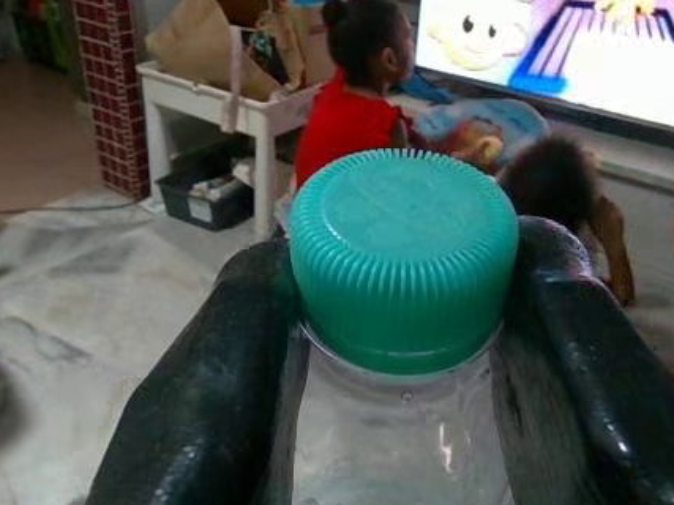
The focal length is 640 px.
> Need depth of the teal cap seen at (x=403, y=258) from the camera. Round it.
Somewhere near 7 cm.
